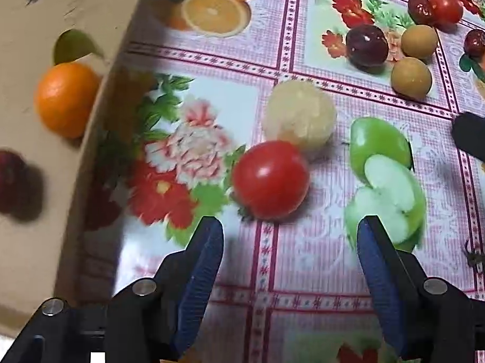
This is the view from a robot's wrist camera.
The red tomato at [270, 179] measures 3 cm across.
The distance separating the red tomato at [270, 179] and the cardboard tray at [103, 87] is roughly 8 cm.
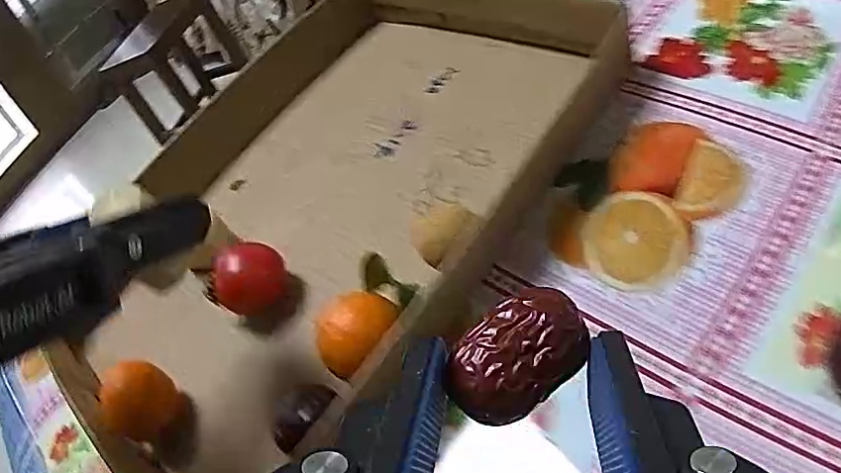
The wrinkled dark red date at [519, 366] measures 2 cm across.
The distance separating the dark fruit at [301, 411] and the wrinkled dark red date at [519, 366] is roughly 12 cm.
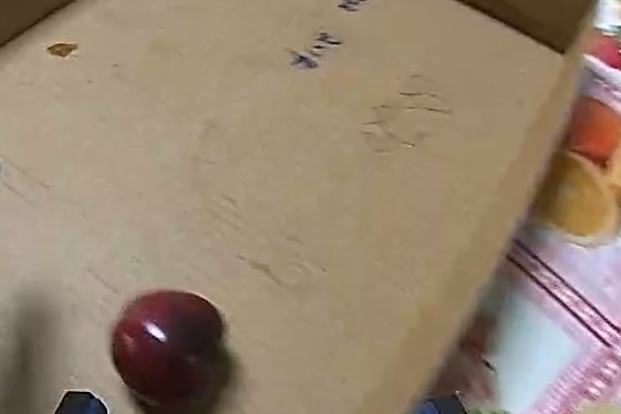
The dark red plum at [168, 343] measures 3 cm across.
The distance separating the dark red plum at [168, 343] and the shallow cardboard box at [239, 133] is roughly 10 cm.
